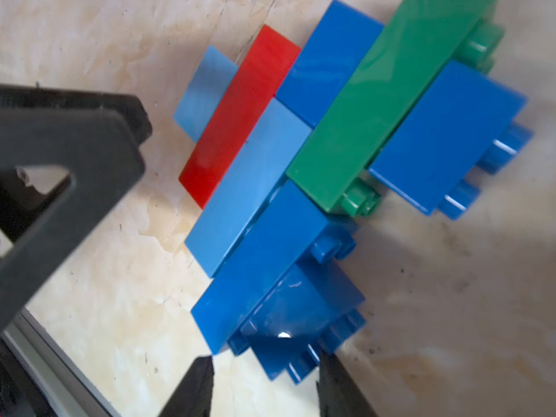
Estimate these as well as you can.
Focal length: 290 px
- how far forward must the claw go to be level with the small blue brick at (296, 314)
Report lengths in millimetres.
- Around 8 millimetres
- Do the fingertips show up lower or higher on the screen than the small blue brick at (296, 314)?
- Lower
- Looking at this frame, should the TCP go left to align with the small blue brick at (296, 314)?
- No
